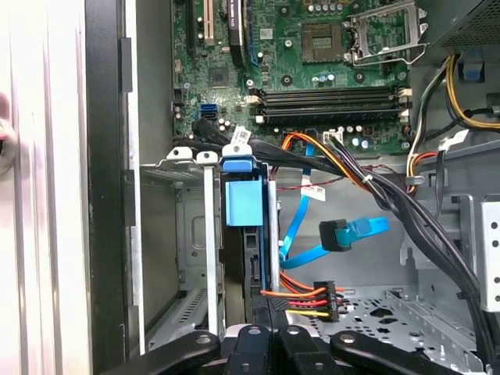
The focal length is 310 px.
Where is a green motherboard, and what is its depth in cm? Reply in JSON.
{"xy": [298, 38], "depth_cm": 32.3}
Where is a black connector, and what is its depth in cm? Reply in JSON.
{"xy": [330, 294], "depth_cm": 18.7}
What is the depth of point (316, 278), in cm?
33.3
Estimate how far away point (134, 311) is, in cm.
17.3
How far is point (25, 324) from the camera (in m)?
0.35
